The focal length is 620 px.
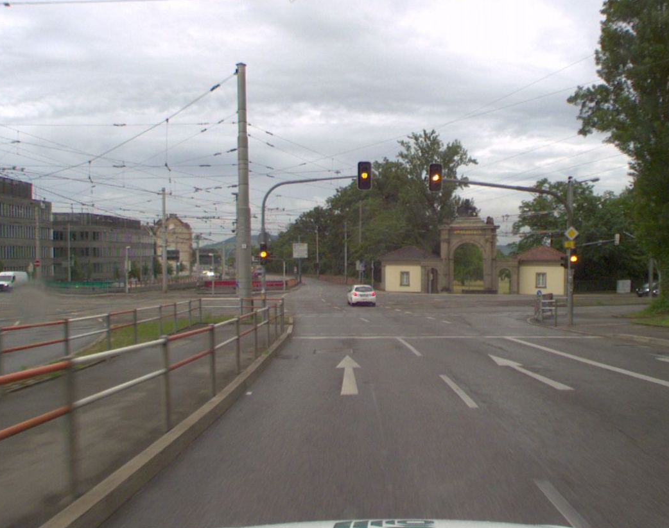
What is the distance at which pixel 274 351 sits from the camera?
1393 cm

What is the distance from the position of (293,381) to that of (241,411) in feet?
8.57

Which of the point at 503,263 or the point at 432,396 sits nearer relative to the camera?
the point at 432,396

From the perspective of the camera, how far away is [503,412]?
7.53 meters

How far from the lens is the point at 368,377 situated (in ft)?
35.9

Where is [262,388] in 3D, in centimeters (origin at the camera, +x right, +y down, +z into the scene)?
(-109, 195, 987)

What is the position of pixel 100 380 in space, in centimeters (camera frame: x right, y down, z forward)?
(-389, 194, 1072)

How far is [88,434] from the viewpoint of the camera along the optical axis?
6537mm

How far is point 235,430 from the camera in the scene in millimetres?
7009

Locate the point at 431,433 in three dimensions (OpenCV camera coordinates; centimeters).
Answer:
(109, 185, 675)

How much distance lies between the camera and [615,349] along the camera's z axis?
1535cm

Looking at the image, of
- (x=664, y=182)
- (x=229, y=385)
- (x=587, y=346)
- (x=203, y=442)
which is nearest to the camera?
(x=203, y=442)

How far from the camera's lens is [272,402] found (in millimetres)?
8785

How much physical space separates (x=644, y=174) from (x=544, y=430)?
24.7 meters

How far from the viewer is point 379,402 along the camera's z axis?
334 inches

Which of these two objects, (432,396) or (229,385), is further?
(229,385)

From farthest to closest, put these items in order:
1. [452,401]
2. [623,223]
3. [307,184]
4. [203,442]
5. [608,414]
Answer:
[623,223] > [307,184] > [452,401] > [608,414] > [203,442]

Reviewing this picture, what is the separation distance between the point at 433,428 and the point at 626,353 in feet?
30.7

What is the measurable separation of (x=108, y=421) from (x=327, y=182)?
1759cm

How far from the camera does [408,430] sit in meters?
6.90

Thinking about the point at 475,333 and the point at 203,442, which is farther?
the point at 475,333

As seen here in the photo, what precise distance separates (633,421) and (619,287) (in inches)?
2830

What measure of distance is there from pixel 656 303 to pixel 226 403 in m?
26.0
